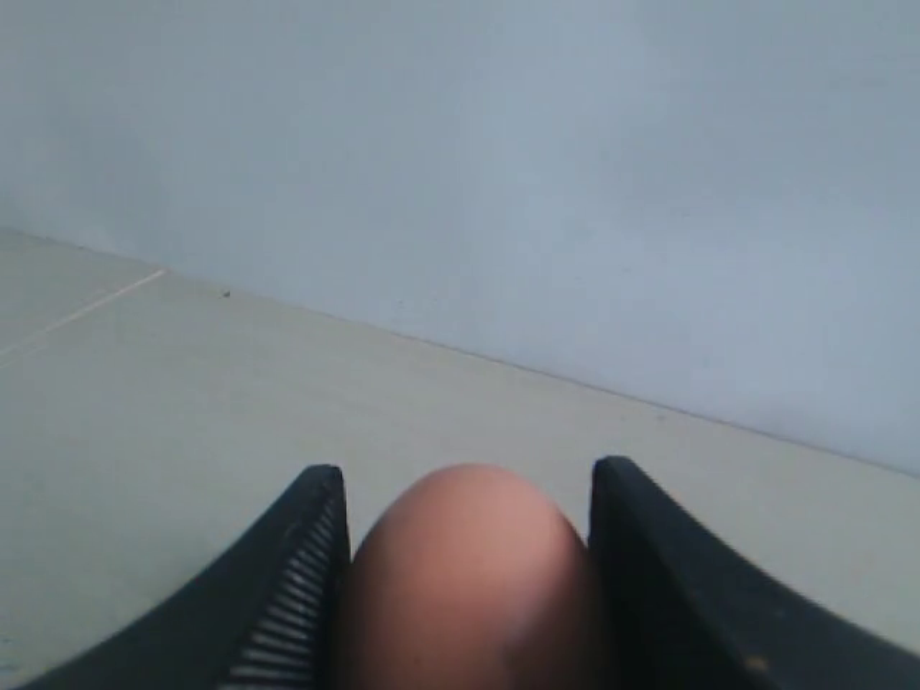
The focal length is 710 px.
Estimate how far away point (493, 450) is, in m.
0.472
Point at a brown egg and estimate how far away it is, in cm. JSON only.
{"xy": [470, 592], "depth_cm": 9.4}
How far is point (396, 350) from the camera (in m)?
0.599
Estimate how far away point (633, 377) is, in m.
0.493
